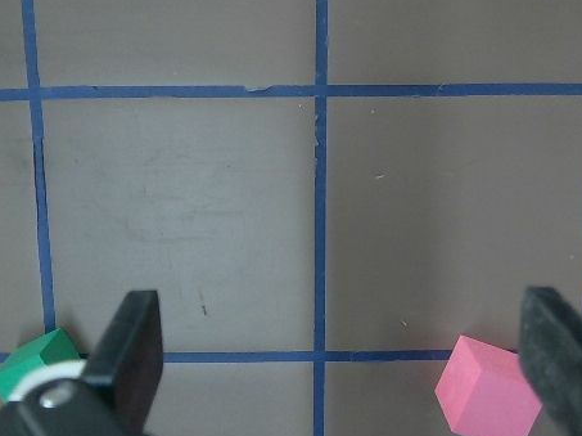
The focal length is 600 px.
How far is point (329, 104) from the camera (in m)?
0.50
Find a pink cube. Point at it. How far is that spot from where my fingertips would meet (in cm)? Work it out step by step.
Where the fingertips would meet: pixel (340, 300), depth ≈ 15.9 cm
Pink cube: pixel (490, 407), depth ≈ 47.4 cm
Ahead = object depth - fingertip depth = 47.4 - 15.9 = 31.5 cm
Right of the fingertips ≈ 14.1 cm
Down from the fingertips ≈ 16.1 cm
Distance = √(ahead² + right² + down²) = √(31.5² + 14.1² + 16.1²) = 38.1 cm
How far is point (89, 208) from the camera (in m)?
0.51
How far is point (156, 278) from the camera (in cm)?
52.4
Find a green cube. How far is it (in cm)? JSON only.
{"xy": [50, 349], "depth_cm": 50.1}
